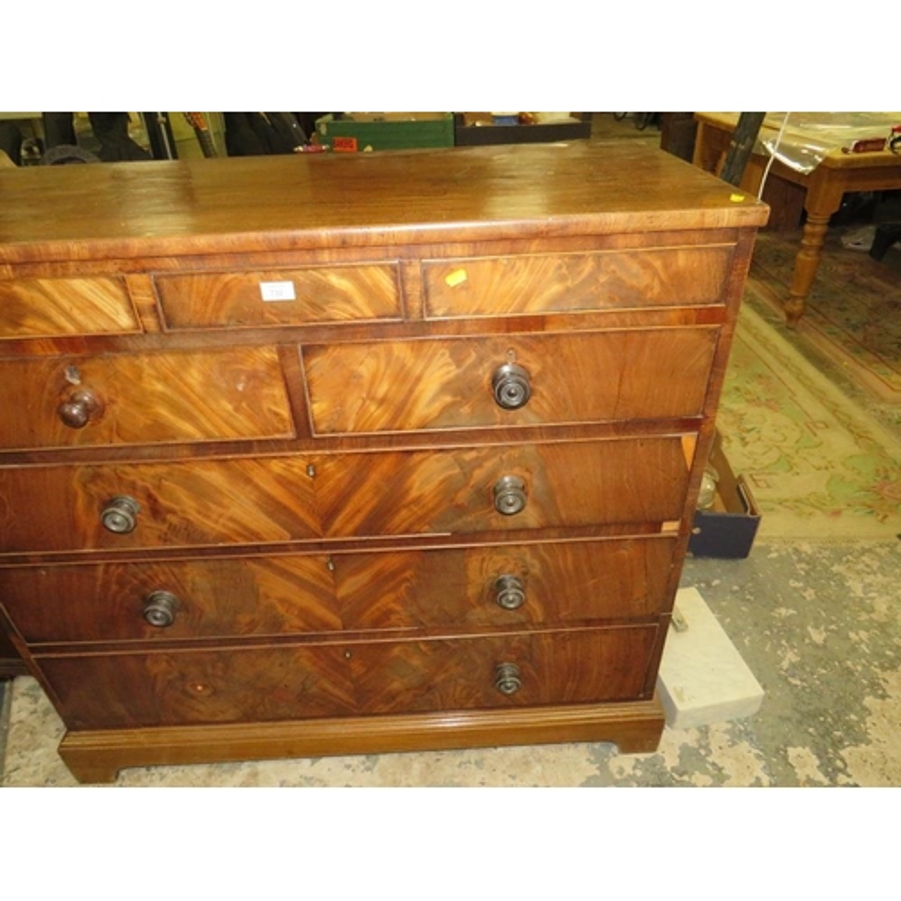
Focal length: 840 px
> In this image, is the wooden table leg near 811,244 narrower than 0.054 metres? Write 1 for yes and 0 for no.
0
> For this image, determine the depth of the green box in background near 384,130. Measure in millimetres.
It's roughly 2377 millimetres from the lens.
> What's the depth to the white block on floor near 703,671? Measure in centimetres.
179.9 centimetres, roughly.
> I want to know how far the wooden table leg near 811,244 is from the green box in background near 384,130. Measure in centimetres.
Roughly 156.9 centimetres in a straight line.
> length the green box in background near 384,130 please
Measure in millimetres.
around 389 millimetres
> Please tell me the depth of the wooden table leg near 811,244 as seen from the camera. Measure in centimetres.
Roughly 293.8 centimetres.
